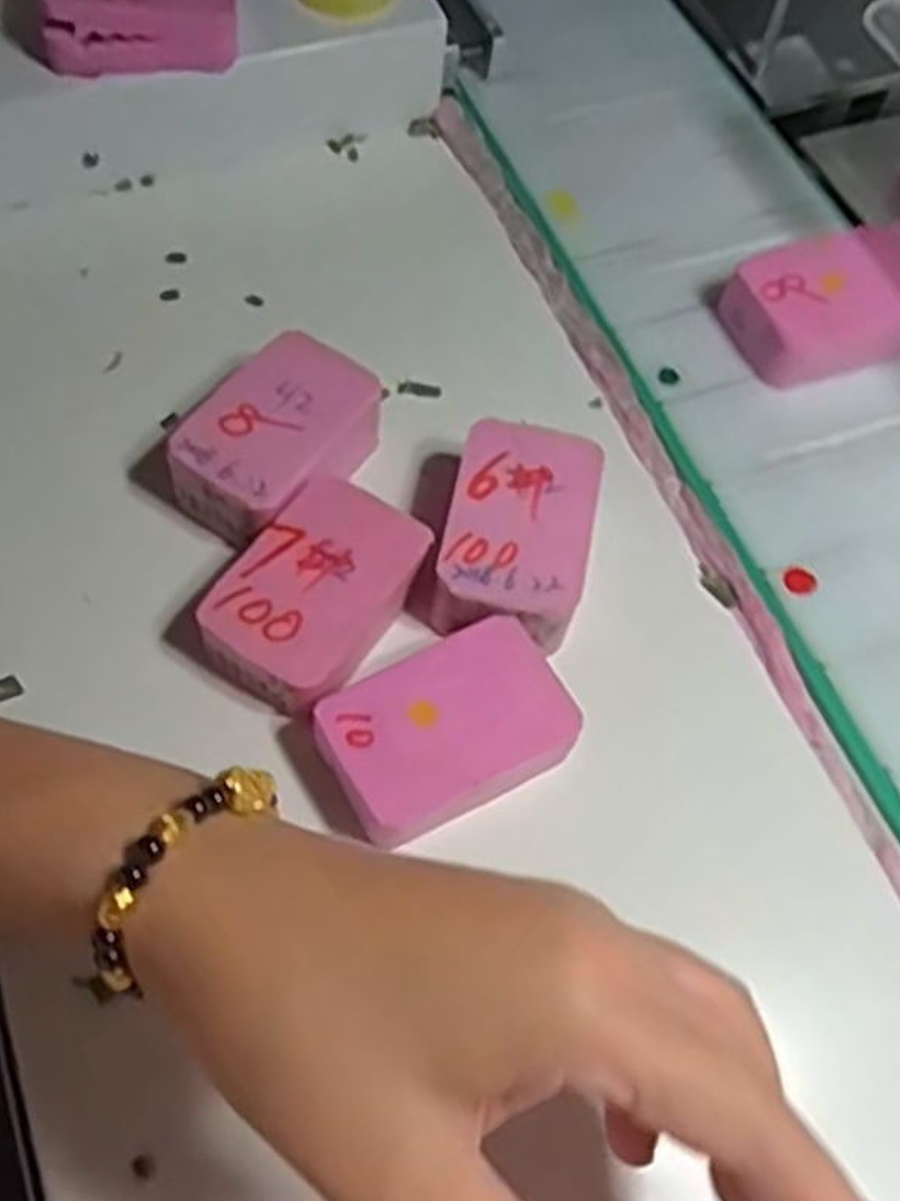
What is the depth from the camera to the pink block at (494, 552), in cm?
35.3
